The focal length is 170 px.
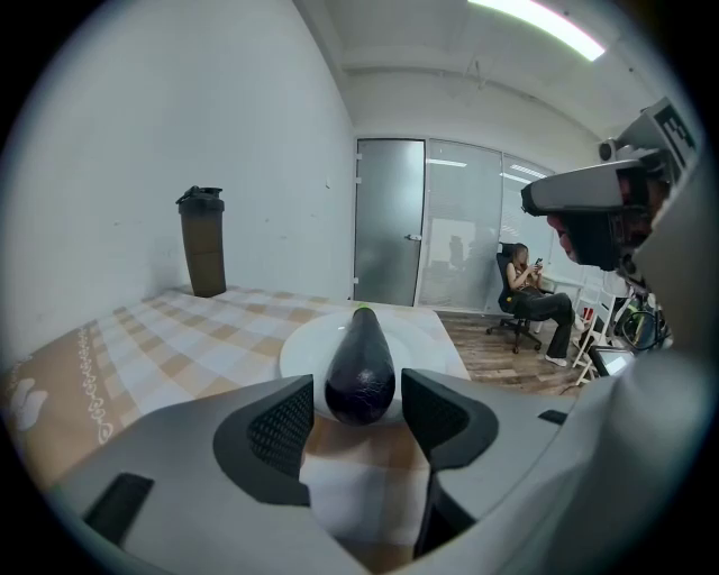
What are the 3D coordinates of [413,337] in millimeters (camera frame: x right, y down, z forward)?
(65, 58, 187)

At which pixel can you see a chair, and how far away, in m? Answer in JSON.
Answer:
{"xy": [506, 280], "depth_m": 1.557}

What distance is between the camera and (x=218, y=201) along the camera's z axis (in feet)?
0.853

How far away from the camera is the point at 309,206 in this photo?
41.60 inches

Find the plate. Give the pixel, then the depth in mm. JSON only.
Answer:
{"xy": [305, 347], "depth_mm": 163}

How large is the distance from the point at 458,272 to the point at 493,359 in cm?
134.0

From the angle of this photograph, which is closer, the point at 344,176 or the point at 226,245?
the point at 226,245

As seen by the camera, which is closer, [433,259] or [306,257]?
[306,257]

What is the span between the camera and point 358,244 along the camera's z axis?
2446 millimetres

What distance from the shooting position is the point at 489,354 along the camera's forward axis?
145.8 cm

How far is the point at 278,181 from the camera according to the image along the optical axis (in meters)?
0.702

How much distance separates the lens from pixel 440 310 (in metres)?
2.508

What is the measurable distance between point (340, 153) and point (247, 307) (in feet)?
6.168

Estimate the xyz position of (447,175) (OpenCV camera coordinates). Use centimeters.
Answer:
(122.5, -153.5, 190.6)

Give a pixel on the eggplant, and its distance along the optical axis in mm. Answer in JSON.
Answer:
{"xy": [362, 365], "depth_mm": 96}

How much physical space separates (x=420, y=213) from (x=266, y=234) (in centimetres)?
209.2

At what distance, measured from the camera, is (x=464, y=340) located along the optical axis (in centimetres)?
171.8

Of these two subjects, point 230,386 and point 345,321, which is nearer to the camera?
point 230,386

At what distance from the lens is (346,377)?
0.298 feet

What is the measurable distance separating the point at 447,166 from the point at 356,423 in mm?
2775
